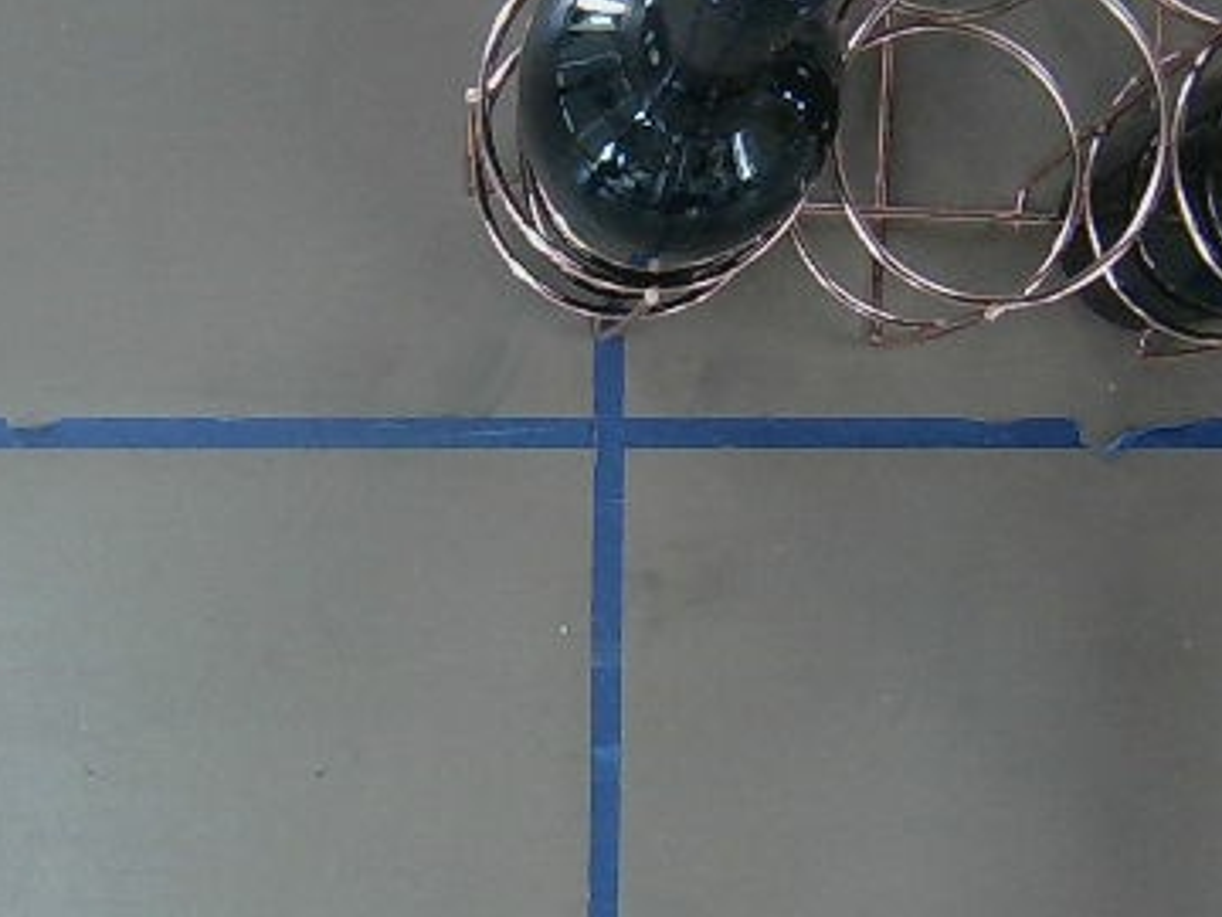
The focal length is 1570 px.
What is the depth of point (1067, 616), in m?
0.512
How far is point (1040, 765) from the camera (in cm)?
51.5
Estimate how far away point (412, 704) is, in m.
0.504
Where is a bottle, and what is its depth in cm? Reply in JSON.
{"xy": [677, 79], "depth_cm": 30.7}
